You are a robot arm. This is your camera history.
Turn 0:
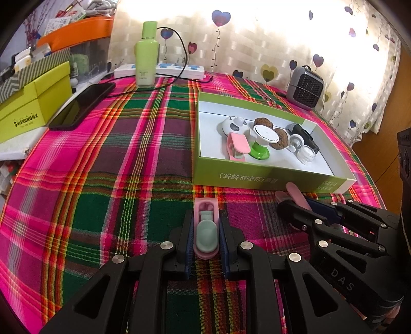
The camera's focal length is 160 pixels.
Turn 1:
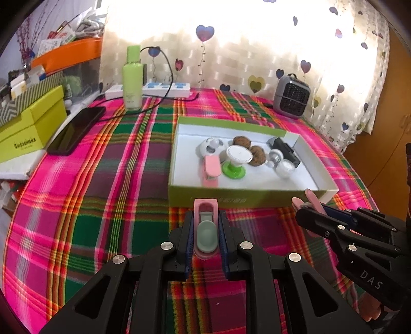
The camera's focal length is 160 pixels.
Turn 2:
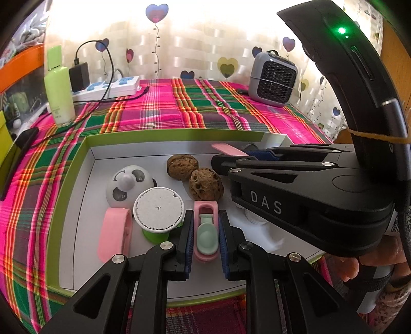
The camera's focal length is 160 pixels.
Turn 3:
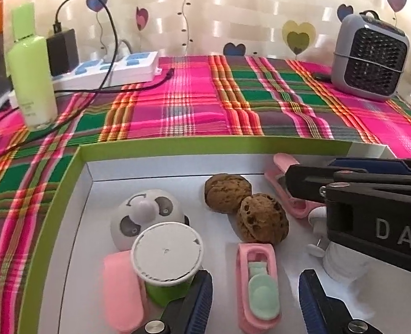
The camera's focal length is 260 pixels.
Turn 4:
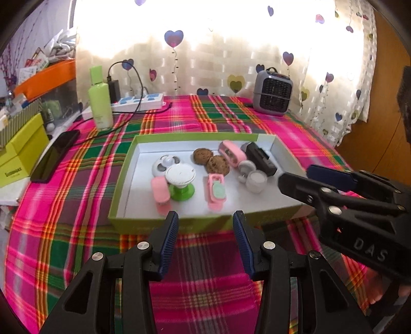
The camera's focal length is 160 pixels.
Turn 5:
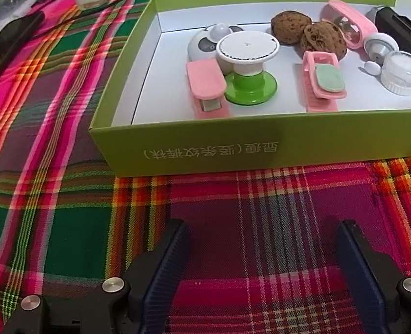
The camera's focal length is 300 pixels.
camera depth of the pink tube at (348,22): 18 cm
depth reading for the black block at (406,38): 16 cm
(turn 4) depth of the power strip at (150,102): 37 cm
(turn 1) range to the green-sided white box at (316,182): 22 cm
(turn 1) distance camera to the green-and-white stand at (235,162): 19 cm
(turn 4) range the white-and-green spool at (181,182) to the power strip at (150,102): 31 cm
